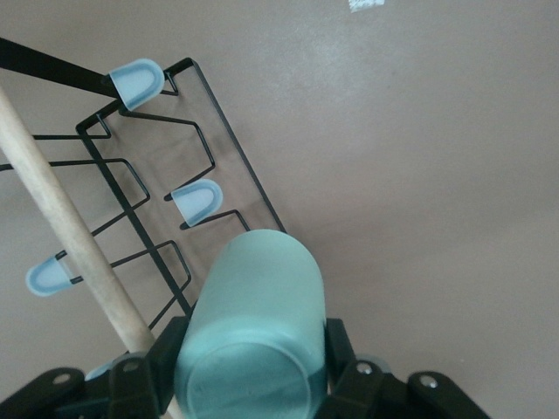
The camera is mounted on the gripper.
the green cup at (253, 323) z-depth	0.11 m
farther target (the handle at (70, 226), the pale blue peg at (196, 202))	The pale blue peg
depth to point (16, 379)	0.39 m
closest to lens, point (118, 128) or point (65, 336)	Point (118, 128)
